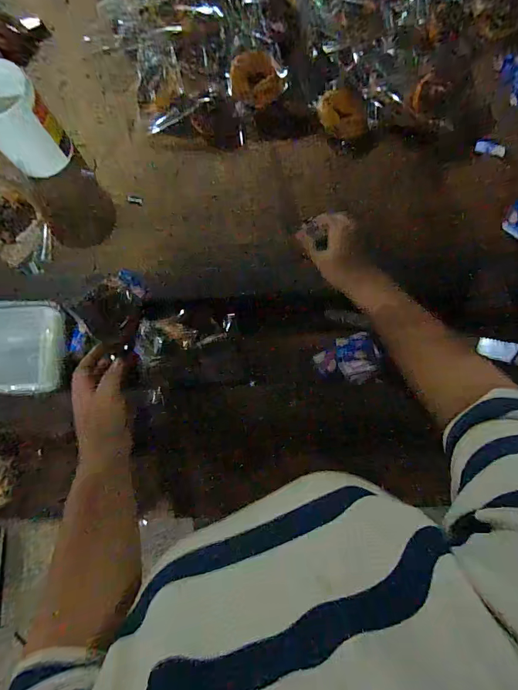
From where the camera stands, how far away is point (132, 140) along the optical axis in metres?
0.73

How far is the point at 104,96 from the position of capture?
30.35 inches

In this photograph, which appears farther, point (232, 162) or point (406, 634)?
point (232, 162)

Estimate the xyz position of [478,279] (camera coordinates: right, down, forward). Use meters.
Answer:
(0.409, -0.120, 0.670)

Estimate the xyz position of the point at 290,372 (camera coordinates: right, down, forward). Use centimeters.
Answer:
(5.2, 4.5, 58.4)

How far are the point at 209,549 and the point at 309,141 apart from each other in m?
0.67

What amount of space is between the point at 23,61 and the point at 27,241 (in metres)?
0.41

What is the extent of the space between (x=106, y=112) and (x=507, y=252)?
0.80 m

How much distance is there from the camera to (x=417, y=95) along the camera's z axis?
65.2cm

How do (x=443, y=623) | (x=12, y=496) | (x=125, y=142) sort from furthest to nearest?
1. (x=125, y=142)
2. (x=12, y=496)
3. (x=443, y=623)

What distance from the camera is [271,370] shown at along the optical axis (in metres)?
0.59

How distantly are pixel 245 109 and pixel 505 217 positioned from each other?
0.51 meters

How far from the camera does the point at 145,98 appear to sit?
0.73 metres

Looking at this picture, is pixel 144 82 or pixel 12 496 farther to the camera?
pixel 144 82

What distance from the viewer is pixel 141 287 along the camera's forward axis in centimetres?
57.5

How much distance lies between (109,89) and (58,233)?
335 mm

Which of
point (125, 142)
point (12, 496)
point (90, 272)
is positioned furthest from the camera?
point (125, 142)

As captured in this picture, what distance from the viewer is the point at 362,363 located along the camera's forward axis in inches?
22.42

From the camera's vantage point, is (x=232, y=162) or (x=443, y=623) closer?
(x=443, y=623)

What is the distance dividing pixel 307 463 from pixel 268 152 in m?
0.56

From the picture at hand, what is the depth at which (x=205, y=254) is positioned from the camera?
658 millimetres

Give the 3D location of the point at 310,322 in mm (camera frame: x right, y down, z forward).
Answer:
(88, -37, 621)

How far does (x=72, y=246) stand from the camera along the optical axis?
66.9cm
